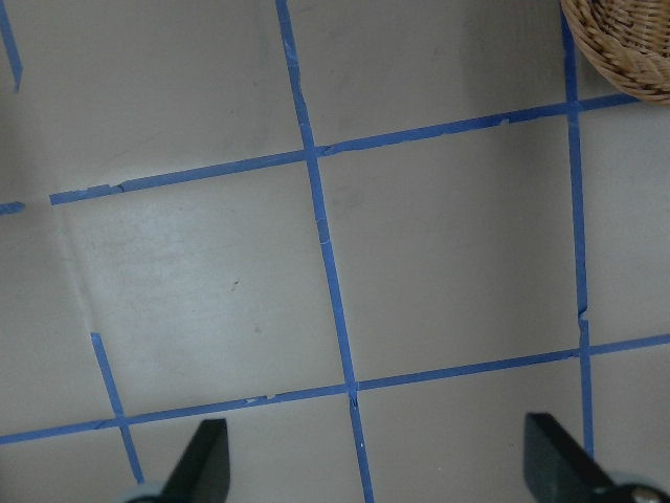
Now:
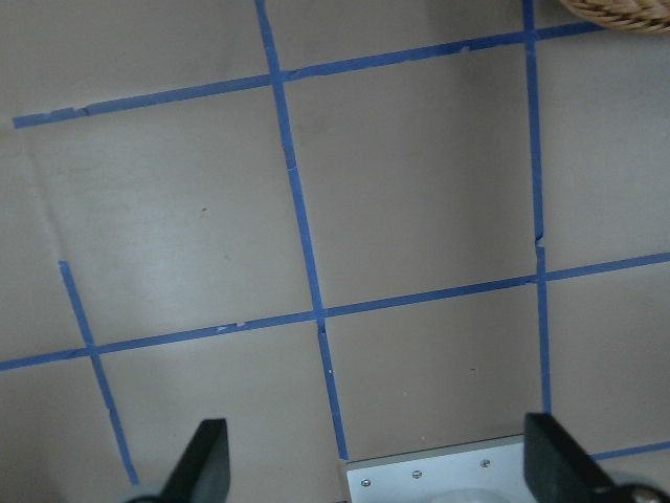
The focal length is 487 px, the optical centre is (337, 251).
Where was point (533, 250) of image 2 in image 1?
[576, 324]
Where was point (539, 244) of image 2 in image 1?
[582, 317]
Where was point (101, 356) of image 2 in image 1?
[130, 427]
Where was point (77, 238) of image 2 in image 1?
[110, 310]
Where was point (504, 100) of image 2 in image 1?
[544, 172]
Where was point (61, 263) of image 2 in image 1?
[93, 335]
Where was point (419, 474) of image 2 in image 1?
out of view
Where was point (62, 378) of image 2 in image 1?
[91, 448]
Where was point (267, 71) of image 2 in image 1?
[301, 147]
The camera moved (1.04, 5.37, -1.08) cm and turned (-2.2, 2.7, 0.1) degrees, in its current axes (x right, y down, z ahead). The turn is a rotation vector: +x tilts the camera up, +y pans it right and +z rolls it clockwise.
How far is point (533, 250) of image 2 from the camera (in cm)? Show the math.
Match in image 1: (576, 324)
Lens distortion: small
Without the rotation = (576, 324) rotated by (2.2, -2.7, -0.1) degrees = (547, 303)
Parallax in y = 303 - 250 = 53 px
Pixels from centre = 303 - 251 = 52 px
Depth = (focal length × move down - pixels from centre × move ahead) / parallax = (487 × 5.37 - 52 × (-1.08)) / 53 = (2615.19 - (-56.16)) / 53 = 2671.35 / 53 = 50.4 cm
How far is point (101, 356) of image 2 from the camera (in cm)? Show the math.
Match in image 1: (130, 427)
Lens distortion: small
Without the rotation = (130, 427) rotated by (2.2, -2.7, -0.1) degrees = (106, 410)
Parallax in y = 410 - 356 = 54 px
Pixels from centre = 410 - 251 = 159 px
Depth = (focal length × move down - pixels from centre × move ahead) / parallax = (487 × 5.37 - 159 × (-1.08)) / 54 = (2615.19 - (-171.72)) / 54 = 2786.91 / 54 = 51.6 cm
